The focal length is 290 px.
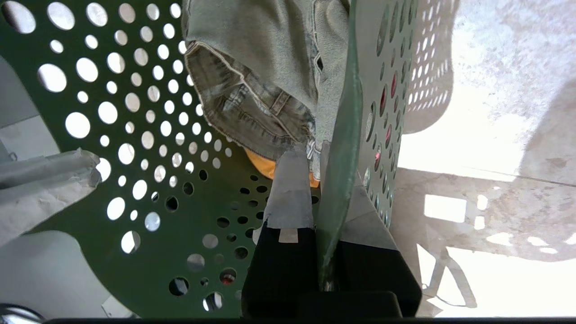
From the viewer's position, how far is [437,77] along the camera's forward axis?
1.449 feet

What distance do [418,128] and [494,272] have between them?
1.112 ft

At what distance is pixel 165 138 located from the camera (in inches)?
9.72

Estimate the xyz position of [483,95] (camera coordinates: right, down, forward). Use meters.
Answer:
(0.289, -0.103, 0.429)

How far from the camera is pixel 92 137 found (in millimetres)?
193

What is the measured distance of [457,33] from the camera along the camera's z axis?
40.3 centimetres

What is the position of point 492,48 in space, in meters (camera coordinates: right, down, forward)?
(0.280, -0.160, 0.396)

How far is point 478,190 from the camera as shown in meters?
0.502

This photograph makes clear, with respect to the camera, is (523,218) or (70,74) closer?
(70,74)

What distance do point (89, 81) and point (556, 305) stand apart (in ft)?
2.643

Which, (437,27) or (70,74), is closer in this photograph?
(70,74)

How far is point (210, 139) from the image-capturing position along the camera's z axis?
300 millimetres

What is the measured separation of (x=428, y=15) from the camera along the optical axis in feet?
1.330

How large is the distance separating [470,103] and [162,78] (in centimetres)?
43.4

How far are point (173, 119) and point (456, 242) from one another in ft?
1.864

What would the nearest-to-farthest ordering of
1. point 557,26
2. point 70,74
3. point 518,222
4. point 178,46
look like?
point 70,74 → point 178,46 → point 557,26 → point 518,222

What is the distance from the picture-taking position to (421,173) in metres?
0.531

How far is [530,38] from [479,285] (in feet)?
1.560

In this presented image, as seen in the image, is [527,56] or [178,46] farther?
[527,56]

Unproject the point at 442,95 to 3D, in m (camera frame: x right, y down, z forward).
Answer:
(0.239, -0.108, 0.453)

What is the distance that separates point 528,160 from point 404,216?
226mm

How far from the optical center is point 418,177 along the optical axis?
1.764 ft

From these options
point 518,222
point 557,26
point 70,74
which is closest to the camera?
point 70,74
